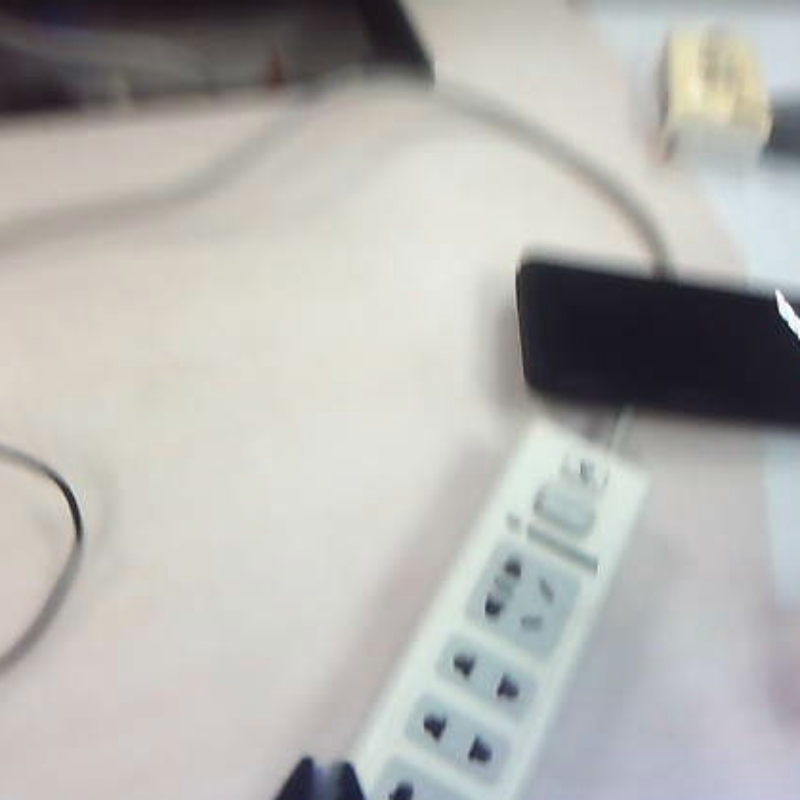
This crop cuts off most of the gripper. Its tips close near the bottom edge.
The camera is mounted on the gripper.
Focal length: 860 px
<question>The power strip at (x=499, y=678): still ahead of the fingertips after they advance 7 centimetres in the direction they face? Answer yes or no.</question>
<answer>Yes.</answer>
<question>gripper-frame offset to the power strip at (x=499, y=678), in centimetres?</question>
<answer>right by 4; down by 14; forward by 16</answer>
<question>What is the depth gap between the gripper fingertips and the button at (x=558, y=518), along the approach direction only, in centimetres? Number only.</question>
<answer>21</answer>
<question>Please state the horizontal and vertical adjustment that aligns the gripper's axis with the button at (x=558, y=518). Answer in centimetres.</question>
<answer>right by 6; down by 11</answer>
